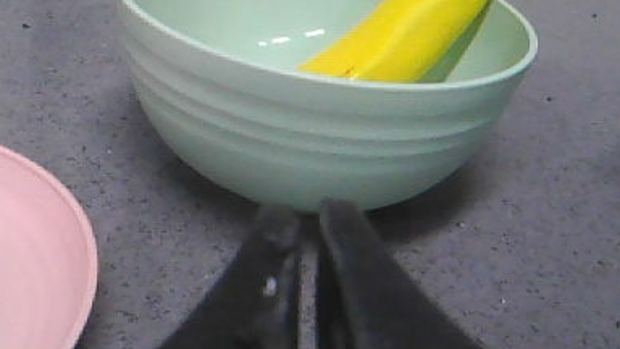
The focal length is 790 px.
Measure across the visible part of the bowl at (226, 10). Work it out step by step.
Real size ~ 16.3 cm
Edge pixels: (121, 37), (502, 111)
Apparent size = sqrt((502 - 121)**2 + (111 - 37)**2) = 388 px
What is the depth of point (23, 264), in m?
0.300
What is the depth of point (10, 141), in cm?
38.5
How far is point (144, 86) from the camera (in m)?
0.330
